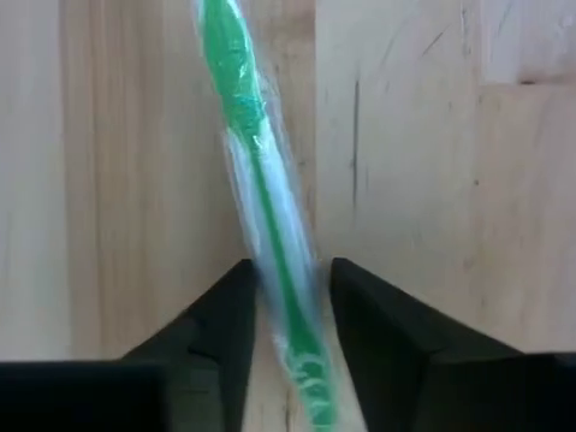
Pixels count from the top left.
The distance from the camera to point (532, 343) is 106 millimeters.
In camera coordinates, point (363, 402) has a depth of 86 millimeters.
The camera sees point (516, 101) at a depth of 105 millimeters.
